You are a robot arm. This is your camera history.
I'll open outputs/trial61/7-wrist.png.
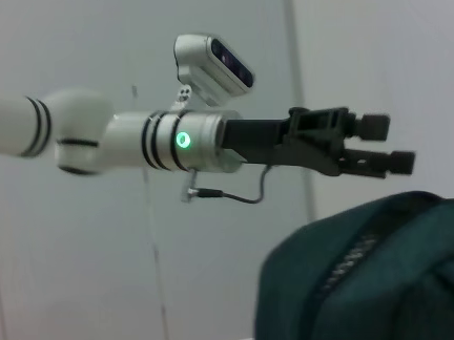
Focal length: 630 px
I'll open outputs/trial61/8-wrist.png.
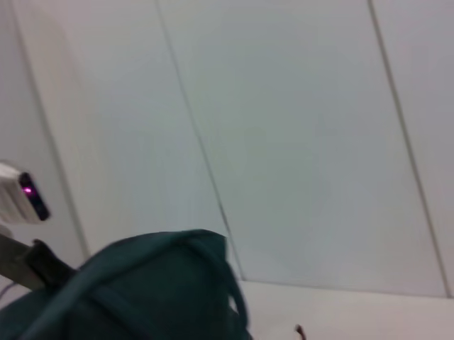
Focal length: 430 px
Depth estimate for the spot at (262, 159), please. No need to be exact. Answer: 2 ft.
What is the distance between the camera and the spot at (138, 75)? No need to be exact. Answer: 3 ft.
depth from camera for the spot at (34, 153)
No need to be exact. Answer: 5 ft.
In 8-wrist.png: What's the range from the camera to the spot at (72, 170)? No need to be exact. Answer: 4 ft.
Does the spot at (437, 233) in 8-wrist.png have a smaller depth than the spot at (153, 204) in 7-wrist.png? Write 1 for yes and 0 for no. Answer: 1
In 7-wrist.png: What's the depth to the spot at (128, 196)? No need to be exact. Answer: 5 ft.
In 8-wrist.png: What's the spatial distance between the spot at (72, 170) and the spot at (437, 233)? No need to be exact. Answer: 3 ft.
